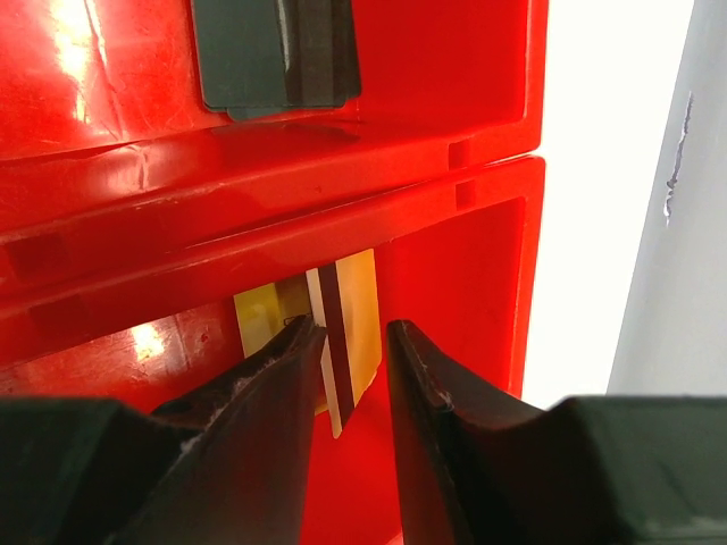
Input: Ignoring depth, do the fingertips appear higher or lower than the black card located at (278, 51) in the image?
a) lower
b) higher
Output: a
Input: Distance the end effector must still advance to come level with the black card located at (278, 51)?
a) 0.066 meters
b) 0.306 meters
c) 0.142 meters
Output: a
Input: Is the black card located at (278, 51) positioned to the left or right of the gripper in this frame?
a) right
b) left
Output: b
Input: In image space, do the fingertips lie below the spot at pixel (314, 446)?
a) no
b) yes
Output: a
